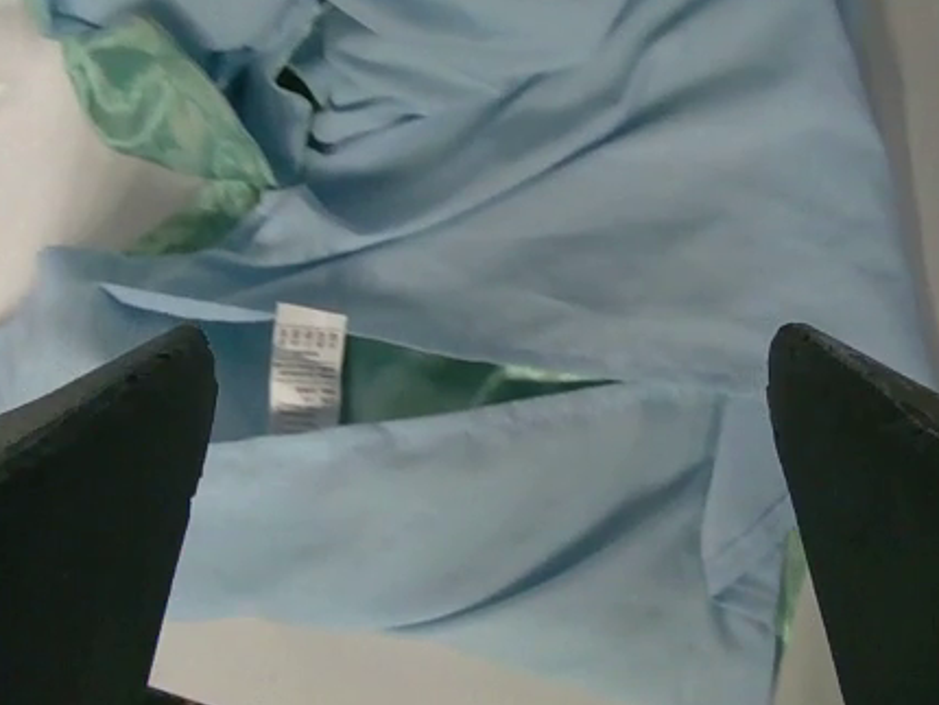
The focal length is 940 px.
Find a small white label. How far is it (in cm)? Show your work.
Location: (306, 354)
Edges: (302, 430), (310, 308)
Size in the image = √((310 - 302)² + (430 - 308)²) = 122 px
Real size ≈ 5.1 cm
Depth = focal length · real size / size in the image = 940 · 5.1 / 122 = 39.3 cm
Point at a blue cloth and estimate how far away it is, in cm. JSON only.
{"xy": [540, 103], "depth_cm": 41.7}
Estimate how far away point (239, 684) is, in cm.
44.1
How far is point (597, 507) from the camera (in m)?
0.38
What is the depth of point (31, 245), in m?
0.54
